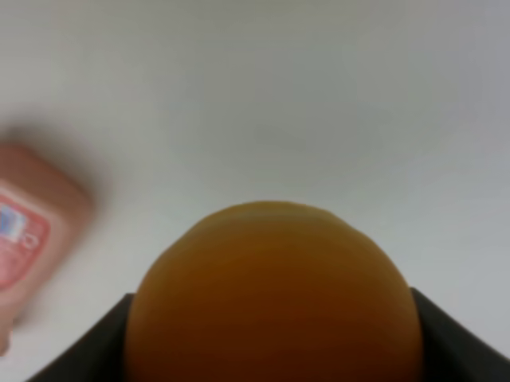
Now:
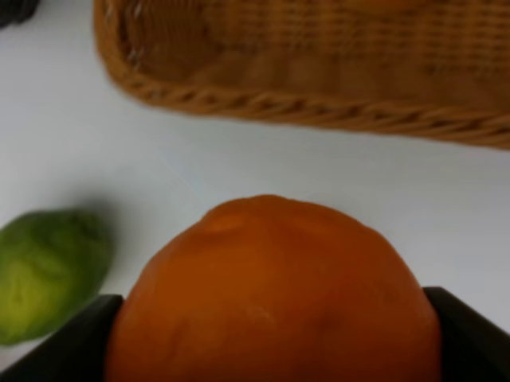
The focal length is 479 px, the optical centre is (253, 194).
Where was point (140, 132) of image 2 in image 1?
out of view
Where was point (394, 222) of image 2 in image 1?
[127, 142]
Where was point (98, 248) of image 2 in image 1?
out of view
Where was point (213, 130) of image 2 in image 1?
out of view
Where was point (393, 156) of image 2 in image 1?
[98, 55]
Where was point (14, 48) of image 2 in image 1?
out of view
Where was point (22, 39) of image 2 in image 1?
out of view
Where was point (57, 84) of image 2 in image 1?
out of view
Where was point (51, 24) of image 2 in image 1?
out of view
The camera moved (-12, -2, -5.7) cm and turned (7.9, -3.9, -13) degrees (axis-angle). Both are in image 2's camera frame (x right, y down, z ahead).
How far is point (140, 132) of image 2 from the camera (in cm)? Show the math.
Same point in image 1: out of view, so can't triangulate
Depth by eye ~ 29.1 cm
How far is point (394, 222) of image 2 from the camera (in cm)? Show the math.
Same point in image 1: (127, 142)
Lens distortion: small
Without the rotation = (127, 142) rotated by (-7.9, 3.9, 13) degrees = (169, 185)
Parallax in x = 169 - 394 = -225 px
Pixels from centre = 169 - 253 = -84 px
Depth = (focal length * move right - pixels from centre * move ahead) / parallax = (479 * (-12) - (-84) * (-5.7)) / (-225) = (-5748 - 478.8) / (-225) = -6226.8 / (-225) = 27.7 cm
